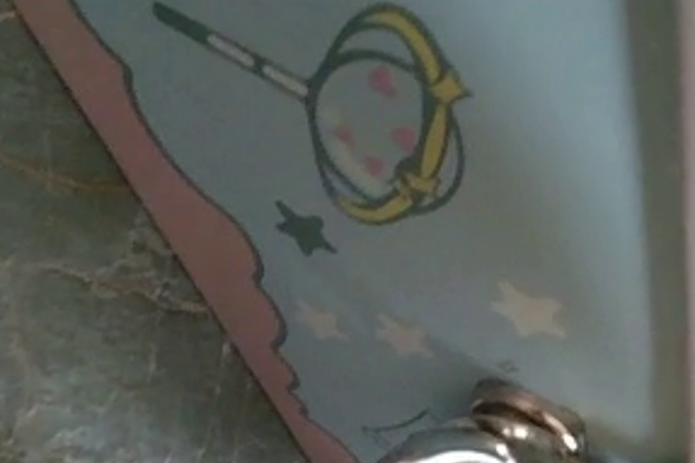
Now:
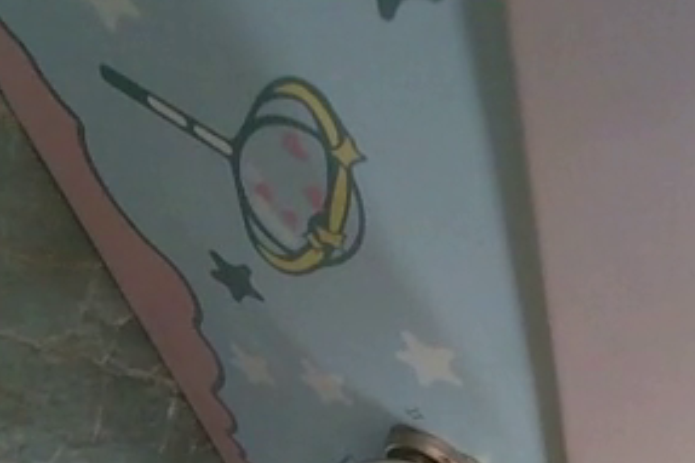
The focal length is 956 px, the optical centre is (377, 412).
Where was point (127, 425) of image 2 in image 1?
[182, 363]
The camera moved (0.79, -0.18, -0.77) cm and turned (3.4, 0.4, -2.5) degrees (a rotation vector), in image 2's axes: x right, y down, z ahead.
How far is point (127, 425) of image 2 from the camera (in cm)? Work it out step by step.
Match in image 1: (182, 363)
Lens distortion: small
Without the rotation = (182, 363) rotated by (-3.4, -0.4, 2.5) degrees = (176, 411)
Disparity in x = 176 − 127 = 49 px
Pixels from centre = 176 − 377 = -201 px
Depth = (focal length × move right − pixels from centre × move ahead) ÷ disparity = (956 × 0.79 − (-201) × (-0.77)) ÷ 49 = (755.24 − 154.77) ÷ 49 = 600.47 ÷ 49 = 12.3 cm
